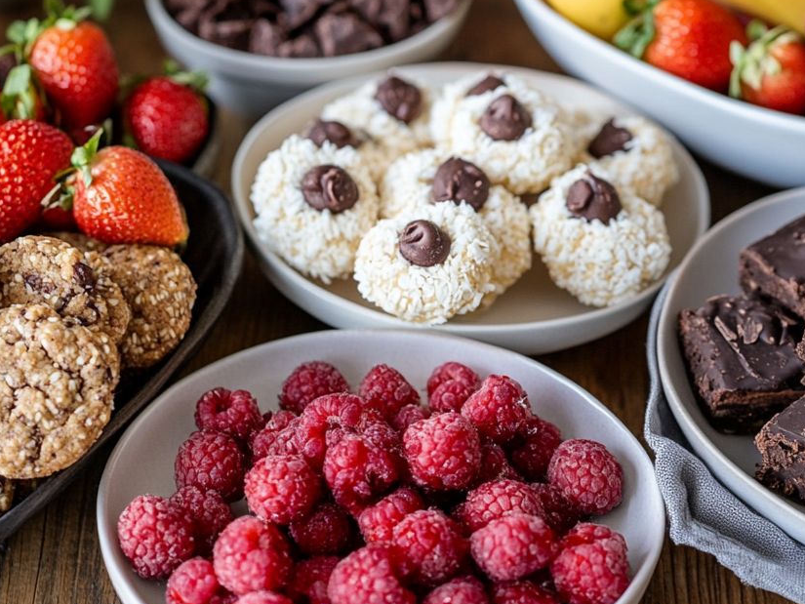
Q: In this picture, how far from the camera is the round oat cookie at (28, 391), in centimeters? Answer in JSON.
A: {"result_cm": 51.5}
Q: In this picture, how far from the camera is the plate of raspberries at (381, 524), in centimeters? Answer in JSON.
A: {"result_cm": 51.1}
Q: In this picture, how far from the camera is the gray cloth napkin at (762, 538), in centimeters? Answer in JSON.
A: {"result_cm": 53.9}
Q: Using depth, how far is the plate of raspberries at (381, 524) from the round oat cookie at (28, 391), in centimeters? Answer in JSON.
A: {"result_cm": 11.2}
